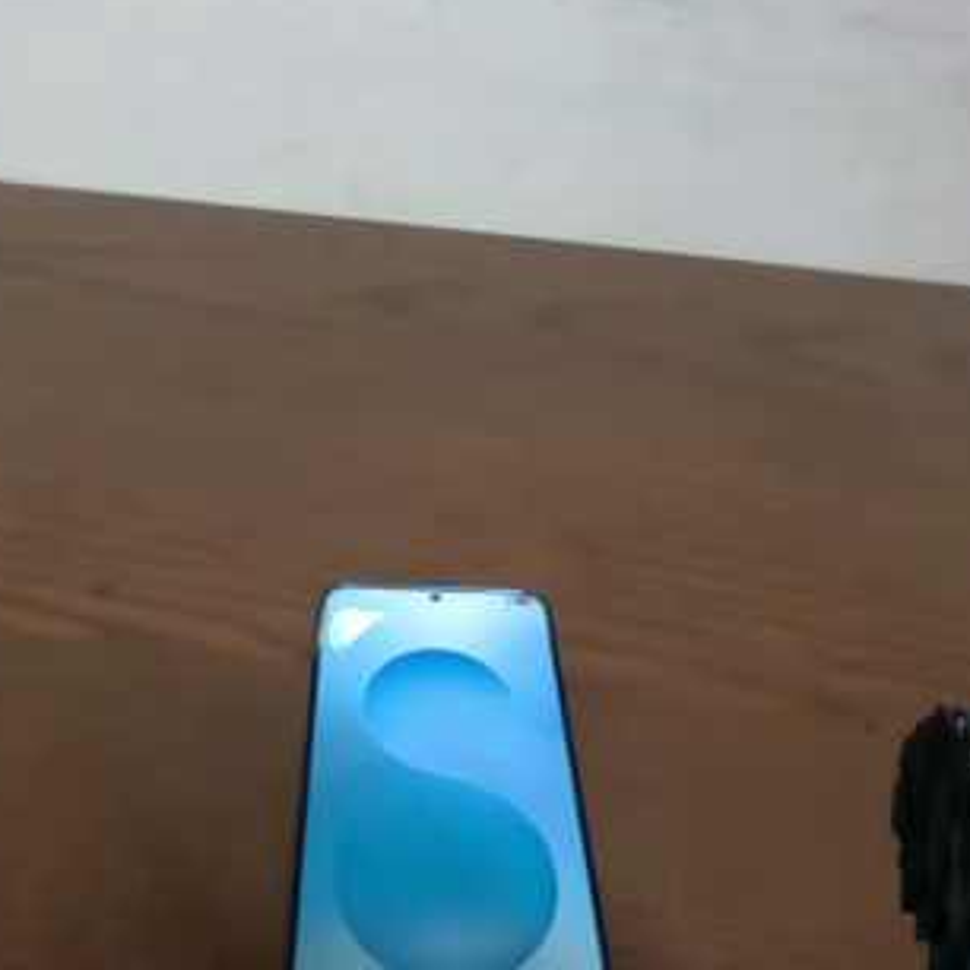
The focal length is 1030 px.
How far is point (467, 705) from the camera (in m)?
0.303
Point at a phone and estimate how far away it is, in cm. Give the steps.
Pixel: (442, 822)
Endpoints: (305, 778), (575, 778)
Size in pixels = 575 - 305 = 270 px
Real size ~ 7.4 cm
Distance = focal length * real size / size in pixels = 1030 * 7.4 / 270 = 28.2 cm
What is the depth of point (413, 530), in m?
0.381
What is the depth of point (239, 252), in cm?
57.0
